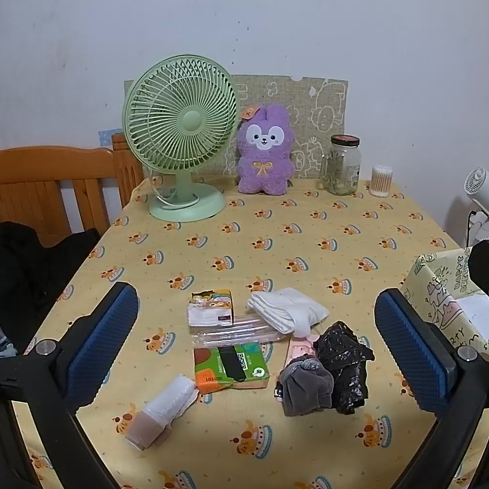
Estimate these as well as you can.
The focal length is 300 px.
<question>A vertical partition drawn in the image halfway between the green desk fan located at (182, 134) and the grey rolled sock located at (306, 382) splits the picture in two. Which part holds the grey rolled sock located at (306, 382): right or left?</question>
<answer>right</answer>
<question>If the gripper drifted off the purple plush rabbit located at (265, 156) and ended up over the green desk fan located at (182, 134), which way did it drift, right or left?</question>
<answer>left</answer>
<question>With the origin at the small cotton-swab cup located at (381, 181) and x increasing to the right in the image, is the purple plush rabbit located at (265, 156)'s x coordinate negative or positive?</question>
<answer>negative</answer>
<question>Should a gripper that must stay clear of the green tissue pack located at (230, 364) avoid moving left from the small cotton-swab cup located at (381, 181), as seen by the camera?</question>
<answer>yes</answer>
